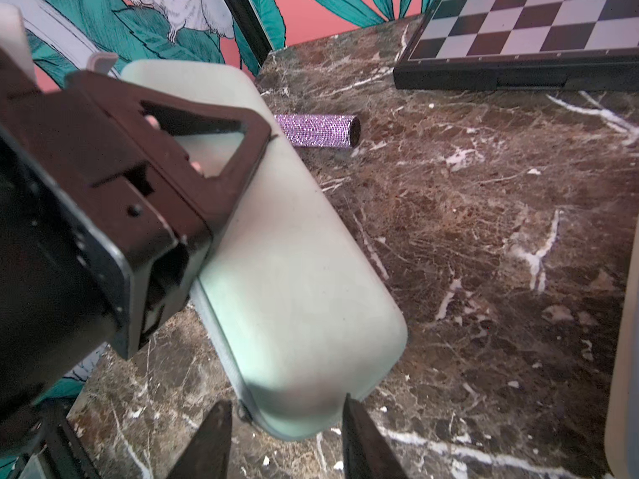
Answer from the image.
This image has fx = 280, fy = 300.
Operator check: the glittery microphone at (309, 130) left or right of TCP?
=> Right.
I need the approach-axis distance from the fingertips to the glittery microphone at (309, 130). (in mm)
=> Roughly 345 mm.
